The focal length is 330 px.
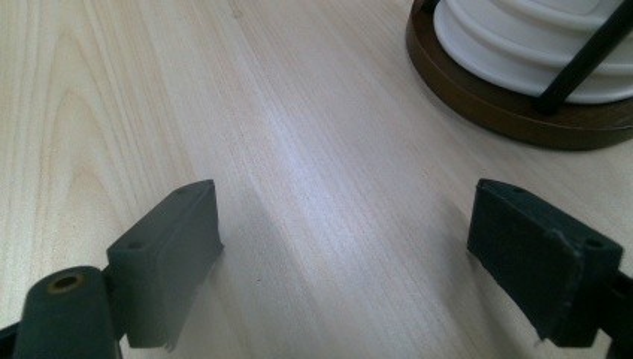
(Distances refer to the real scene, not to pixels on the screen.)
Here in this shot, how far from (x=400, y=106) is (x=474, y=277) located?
0.223ft

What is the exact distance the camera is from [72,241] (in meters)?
0.103

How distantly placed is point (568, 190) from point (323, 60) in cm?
10.5

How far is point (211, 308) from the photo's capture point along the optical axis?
0.304 ft

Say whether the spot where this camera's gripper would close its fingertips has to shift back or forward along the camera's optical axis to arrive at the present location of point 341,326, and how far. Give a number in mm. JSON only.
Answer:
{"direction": "back", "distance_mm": 22}

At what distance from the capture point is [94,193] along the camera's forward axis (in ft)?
0.364

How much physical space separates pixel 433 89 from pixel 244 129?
0.250 feet

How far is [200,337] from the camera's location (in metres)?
0.089

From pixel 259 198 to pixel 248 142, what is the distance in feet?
0.077

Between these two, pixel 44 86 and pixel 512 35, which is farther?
pixel 44 86

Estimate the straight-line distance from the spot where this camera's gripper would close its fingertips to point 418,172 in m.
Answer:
0.029

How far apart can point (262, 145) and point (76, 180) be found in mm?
66

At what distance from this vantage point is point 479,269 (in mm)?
98

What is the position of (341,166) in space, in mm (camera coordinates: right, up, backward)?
(9, 4, -116)

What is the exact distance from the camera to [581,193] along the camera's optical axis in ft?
0.361

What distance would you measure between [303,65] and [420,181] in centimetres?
7.1

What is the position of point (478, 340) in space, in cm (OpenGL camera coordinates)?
(4.5, -4.4, -8.8)

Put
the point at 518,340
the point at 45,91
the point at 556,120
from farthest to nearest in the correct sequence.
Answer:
the point at 45,91 → the point at 556,120 → the point at 518,340

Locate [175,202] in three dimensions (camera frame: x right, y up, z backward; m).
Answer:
(-0.033, -0.006, -0.076)

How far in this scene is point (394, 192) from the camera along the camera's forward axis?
11.1cm

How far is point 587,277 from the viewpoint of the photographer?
0.188ft

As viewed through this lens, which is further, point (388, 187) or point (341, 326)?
point (388, 187)

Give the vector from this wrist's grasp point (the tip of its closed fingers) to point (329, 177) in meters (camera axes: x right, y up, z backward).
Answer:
(-0.004, 0.007, -0.001)

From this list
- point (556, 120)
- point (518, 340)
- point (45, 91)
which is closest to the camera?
point (518, 340)

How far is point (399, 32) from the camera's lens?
0.495ft

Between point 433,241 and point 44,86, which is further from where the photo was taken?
point 44,86

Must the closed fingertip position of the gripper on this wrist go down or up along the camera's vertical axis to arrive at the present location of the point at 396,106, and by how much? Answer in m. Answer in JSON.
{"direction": "up", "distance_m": 0.035}
